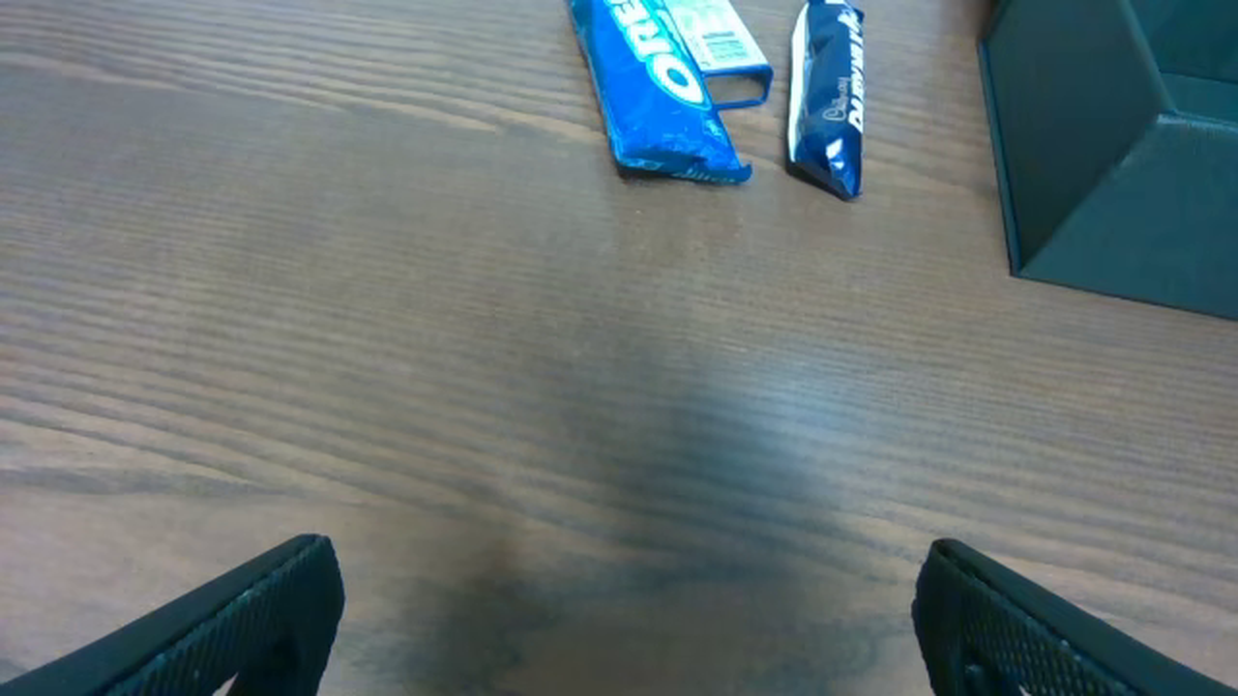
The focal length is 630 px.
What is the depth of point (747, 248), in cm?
26.0
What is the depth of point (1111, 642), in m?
0.063
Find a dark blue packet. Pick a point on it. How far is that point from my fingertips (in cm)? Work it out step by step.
Where the fingertips would meet: at (617, 571), depth: about 9.5 cm
Dark blue packet: at (664, 124), depth: about 25.3 cm
Forward = object depth - fingertip depth = 25.3 - 9.5 = 15.8 cm
Right of the fingertips: about 1.7 cm
Down from the fingertips: about -12.4 cm
Distance = sqrt(forward^2 + right^2 + down^2) = sqrt(15.8^2 + 1.7^2 + (-12.4)^2) = 20.2 cm
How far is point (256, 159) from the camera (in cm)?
27.8
